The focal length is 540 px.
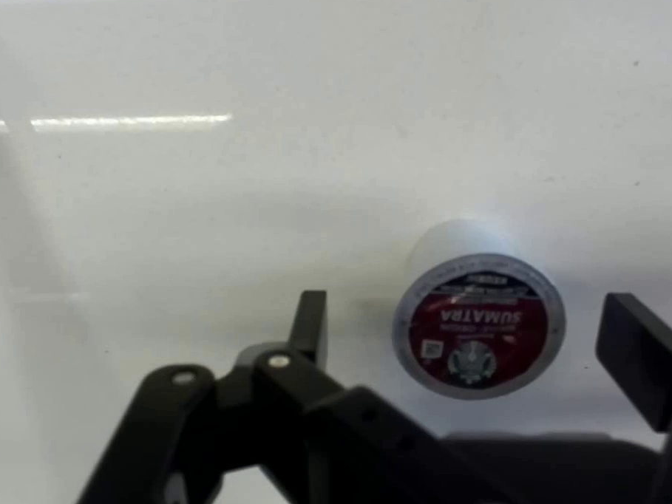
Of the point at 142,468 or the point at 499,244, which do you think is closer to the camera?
the point at 142,468

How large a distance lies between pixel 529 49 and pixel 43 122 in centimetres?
17.0

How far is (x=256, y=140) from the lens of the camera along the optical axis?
0.193 meters

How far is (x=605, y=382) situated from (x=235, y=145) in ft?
0.568

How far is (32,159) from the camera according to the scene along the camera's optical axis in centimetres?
20.6

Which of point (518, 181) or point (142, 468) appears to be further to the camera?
point (518, 181)

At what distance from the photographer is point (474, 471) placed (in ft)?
0.248

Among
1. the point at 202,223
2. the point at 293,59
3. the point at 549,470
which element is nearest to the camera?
the point at 549,470

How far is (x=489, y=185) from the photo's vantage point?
0.190 meters

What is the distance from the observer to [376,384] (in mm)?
227

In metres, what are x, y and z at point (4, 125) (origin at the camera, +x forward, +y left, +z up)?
(0.202, 0.120, 0.046)

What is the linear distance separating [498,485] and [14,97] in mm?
203

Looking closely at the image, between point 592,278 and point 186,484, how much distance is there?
0.543ft

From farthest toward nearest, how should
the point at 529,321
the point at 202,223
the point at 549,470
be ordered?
the point at 202,223, the point at 529,321, the point at 549,470

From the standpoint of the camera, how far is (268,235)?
0.678ft

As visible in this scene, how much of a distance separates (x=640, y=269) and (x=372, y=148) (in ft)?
0.358

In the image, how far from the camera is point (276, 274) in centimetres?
21.3

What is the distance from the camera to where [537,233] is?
0.195 meters

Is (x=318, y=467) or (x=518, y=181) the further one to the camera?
(x=518, y=181)

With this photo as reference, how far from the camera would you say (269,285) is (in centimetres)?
21.5

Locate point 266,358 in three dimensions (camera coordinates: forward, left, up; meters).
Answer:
(0.118, 0.015, -0.023)

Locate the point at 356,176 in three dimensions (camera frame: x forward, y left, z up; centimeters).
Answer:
(19.4, -0.8, 2.7)

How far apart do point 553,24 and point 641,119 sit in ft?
0.144
